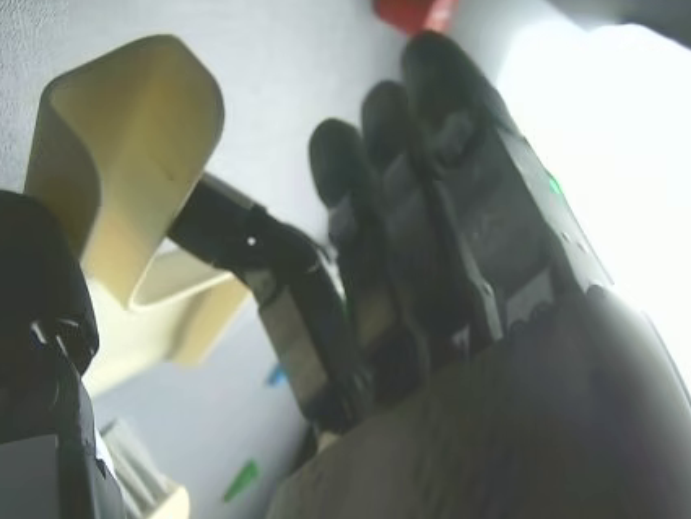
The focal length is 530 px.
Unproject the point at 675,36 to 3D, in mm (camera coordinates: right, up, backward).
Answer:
(158, 107, -254)

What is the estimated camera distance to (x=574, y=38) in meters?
0.281

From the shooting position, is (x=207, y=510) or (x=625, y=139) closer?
(x=625, y=139)

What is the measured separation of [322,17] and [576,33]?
0.449 ft

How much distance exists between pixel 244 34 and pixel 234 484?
1.618 ft

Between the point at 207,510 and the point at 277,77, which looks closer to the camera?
the point at 277,77

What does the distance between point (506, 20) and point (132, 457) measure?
12.48 inches

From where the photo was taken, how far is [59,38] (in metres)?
0.150

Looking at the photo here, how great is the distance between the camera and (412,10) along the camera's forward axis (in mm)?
255

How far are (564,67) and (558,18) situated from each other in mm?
26

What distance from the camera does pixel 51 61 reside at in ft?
0.498

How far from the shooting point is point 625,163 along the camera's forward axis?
314mm

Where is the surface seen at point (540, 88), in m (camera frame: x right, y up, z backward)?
(0.113, 0.099, -0.312)

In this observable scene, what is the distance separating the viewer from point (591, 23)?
0.272 metres

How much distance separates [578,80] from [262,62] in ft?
0.583

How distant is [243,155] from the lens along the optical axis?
24.6cm

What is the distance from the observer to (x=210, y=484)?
49.9 centimetres

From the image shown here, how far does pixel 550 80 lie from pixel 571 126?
0.102 ft

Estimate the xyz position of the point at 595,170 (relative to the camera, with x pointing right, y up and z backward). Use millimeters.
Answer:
(156, 56, -328)

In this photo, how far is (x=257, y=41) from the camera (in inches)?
8.37
